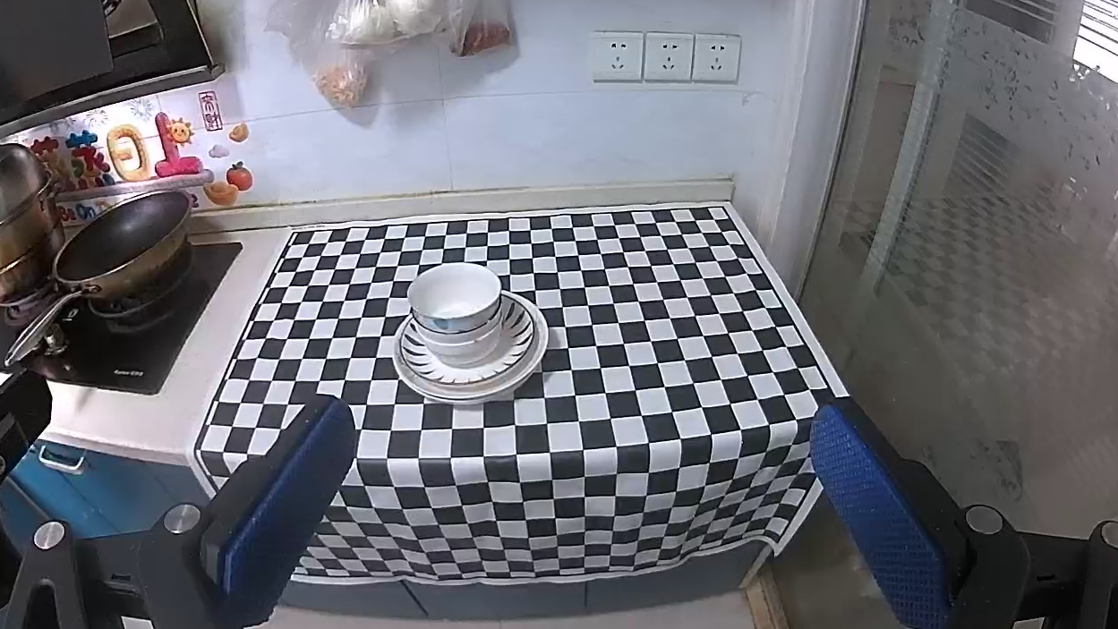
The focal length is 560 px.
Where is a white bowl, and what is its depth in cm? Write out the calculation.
Location: (452, 298)
Edge pixels: (407, 298), (500, 298)
Span in pixels = 500 - 407 = 93 px
Physical span ~ 10.6 cm
Depth = focal length * physical span / span in pixels = 560 * 10.6 / 93 = 63.8 cm
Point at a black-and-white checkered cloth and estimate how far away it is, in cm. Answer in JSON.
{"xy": [656, 439], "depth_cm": 57.4}
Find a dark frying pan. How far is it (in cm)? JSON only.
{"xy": [129, 242], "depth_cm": 74.2}
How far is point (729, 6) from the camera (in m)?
0.811
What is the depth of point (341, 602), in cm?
83.3
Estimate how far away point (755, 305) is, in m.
0.763
